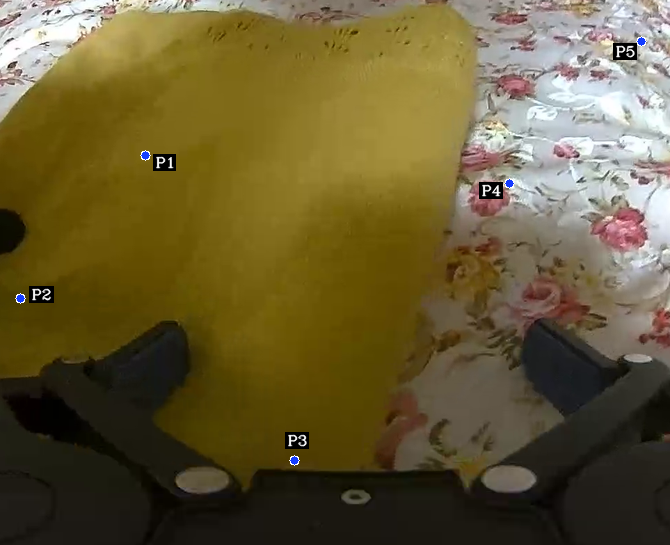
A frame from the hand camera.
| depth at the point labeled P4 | 18.8 centimetres |
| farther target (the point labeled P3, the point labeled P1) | the point labeled P1 |
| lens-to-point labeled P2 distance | 16.1 centimetres |
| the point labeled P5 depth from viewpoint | 28.3 centimetres |
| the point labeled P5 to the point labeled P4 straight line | 20.9 centimetres |
